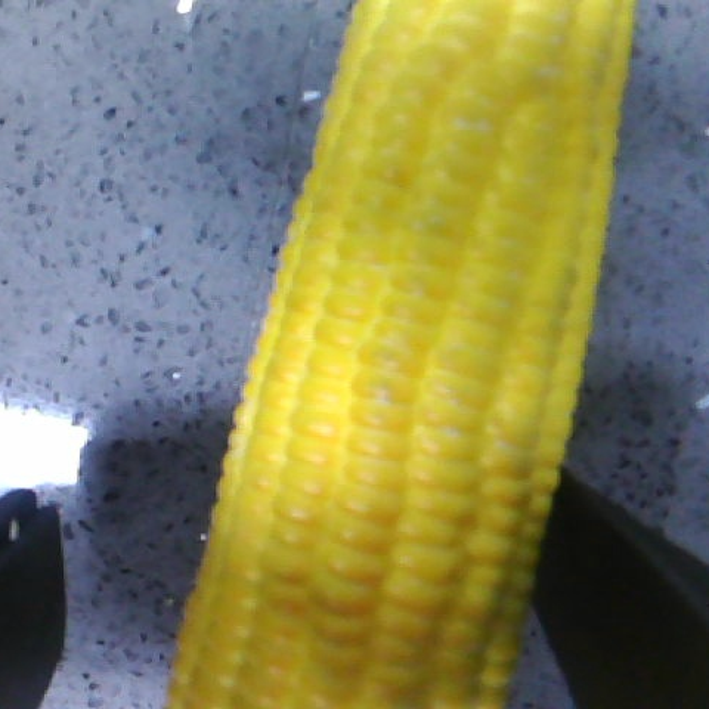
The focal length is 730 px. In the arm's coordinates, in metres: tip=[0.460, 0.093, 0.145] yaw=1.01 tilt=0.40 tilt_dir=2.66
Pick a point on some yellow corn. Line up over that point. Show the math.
Yellow corn: pixel (401, 435)
Spot straight below the gripper: (294, 536)
Gap right in the picture ≈ 0.014 m
Gap up in the picture ≈ 0.018 m
Picture right, in the arm's axes = (cos(yaw), sin(yaw)) = (cos(1.01), sin(1.01)) = (0.532, 0.847)
Picture up, in the arm's axes = (-sin(yaw), cos(yaw)) = (-0.847, 0.532)
Move = gap right · picture right + gap up · picture up = 0.014 · (0.532, 0.847) + 0.018 · (-0.847, 0.532) = (-0.008, 0.021) m
Target = tip + move = (0.460, 0.093) + (-0.008, 0.021) = (0.452, 0.114) m
Distance to move = √((-0.008)² + 0.021²) = 0.022 m
Lined up before the move (within 0.02 m)? 0.022 ≥ 0.02, so no
